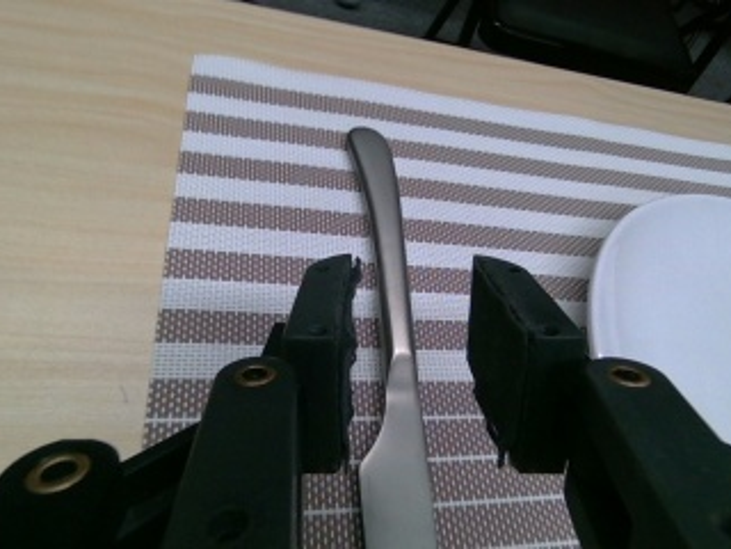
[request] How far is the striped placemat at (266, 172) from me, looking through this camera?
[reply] ~7.7 inches
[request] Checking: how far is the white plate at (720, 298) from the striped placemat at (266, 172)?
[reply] ~7.8 inches
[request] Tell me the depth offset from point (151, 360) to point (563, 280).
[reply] ~2.2 inches
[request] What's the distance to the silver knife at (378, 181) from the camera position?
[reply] ~7.9 inches
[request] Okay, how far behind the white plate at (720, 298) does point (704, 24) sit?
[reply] ~25.7 inches
